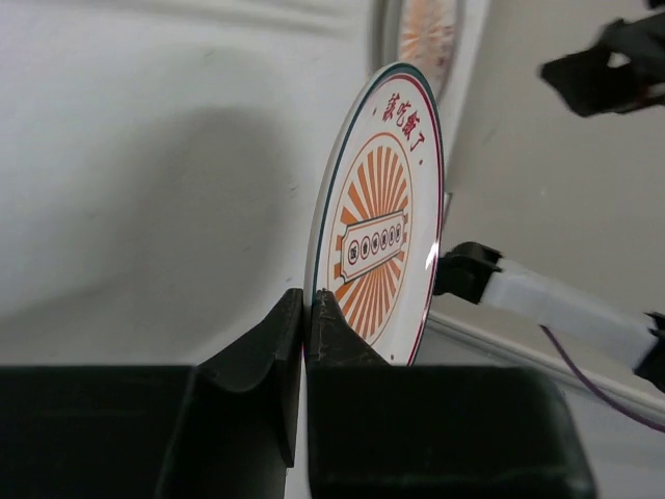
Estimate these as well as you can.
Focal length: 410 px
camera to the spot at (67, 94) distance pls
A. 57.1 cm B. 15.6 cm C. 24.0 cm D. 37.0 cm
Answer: B
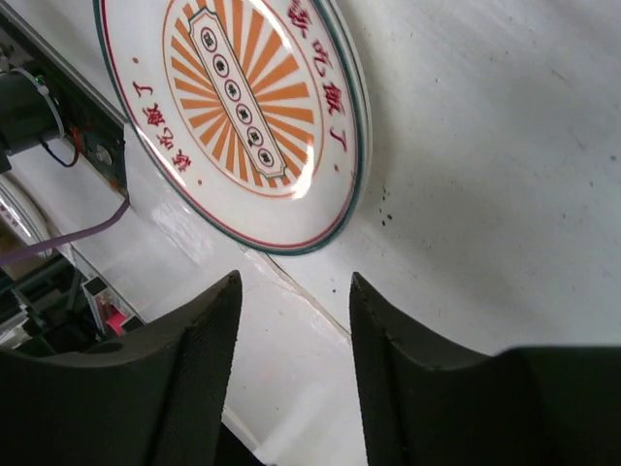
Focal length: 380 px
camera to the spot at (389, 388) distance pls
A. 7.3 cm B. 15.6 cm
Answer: A
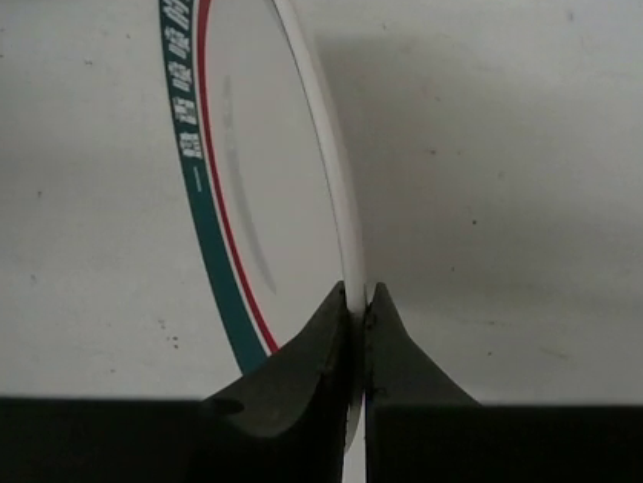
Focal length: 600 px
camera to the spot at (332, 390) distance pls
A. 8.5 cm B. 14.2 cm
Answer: A
